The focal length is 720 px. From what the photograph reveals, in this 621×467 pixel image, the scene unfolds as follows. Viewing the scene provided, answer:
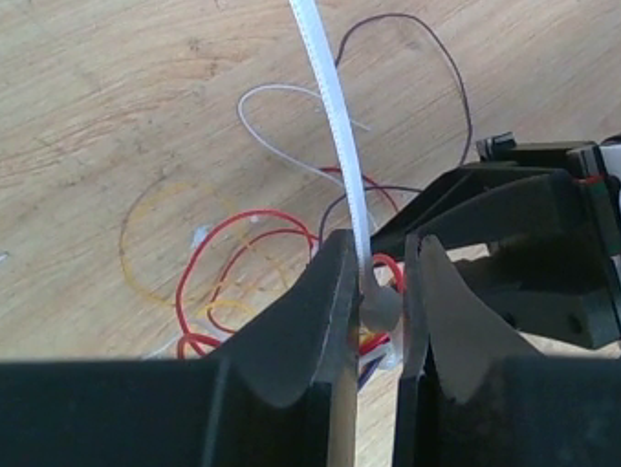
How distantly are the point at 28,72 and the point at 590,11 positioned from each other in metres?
0.47

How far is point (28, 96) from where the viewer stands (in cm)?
43.2

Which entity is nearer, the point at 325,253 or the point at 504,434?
the point at 504,434

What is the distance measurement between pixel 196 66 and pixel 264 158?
0.248 ft

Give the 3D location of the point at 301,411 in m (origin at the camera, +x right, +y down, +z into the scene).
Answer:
(-0.001, 0.015, 0.061)

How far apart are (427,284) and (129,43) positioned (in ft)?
1.31

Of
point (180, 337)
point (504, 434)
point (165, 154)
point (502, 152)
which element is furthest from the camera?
point (165, 154)

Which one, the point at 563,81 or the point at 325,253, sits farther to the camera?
the point at 563,81

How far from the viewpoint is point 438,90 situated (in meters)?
0.53

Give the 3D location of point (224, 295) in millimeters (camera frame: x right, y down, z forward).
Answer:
(-49, 36, 430)

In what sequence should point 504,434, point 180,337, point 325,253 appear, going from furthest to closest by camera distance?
1. point 180,337
2. point 325,253
3. point 504,434

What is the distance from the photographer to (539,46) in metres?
0.57

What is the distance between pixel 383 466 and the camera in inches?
16.84

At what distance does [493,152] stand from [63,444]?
0.31 m

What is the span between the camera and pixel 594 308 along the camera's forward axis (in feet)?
0.83

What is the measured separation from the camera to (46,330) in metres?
0.40

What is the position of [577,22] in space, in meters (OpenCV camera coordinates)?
(0.236, -0.185, 0.599)

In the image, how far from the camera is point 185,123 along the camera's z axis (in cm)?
45.7

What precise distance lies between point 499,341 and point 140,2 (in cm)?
44.1

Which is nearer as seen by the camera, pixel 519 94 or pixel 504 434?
pixel 504 434

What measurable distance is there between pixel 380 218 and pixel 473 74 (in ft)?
0.51

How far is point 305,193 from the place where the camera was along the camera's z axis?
46.7 centimetres

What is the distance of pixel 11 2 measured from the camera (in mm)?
446
